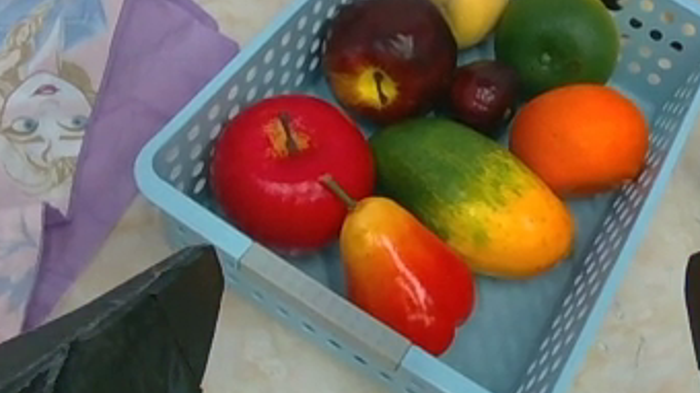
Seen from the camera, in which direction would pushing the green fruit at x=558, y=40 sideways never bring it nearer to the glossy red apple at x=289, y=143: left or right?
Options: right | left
right
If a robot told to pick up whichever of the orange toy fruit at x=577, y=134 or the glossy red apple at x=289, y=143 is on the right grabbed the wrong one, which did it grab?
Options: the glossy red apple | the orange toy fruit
the glossy red apple
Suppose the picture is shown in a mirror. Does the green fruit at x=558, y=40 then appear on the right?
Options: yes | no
no
